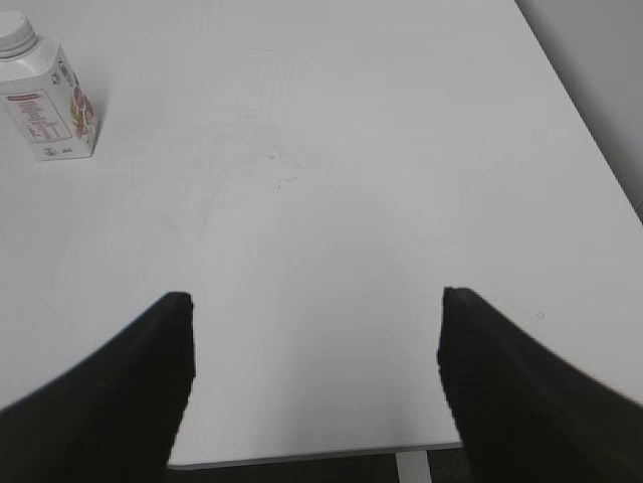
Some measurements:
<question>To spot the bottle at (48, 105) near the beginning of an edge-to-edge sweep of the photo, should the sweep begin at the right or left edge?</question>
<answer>Left.</answer>
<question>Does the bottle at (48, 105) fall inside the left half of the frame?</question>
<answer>Yes.</answer>
